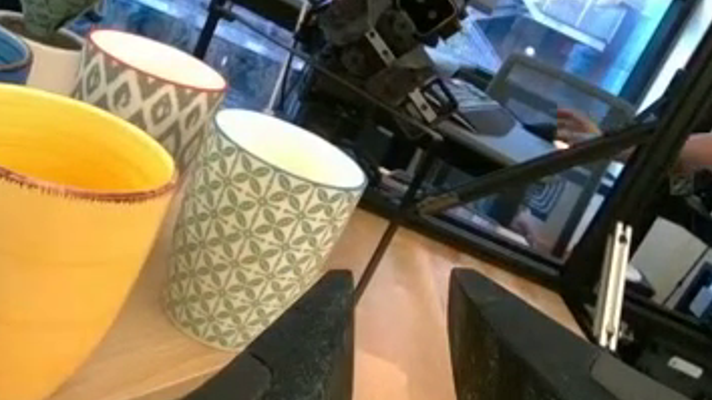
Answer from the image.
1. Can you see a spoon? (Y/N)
N
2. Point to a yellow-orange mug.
19,264
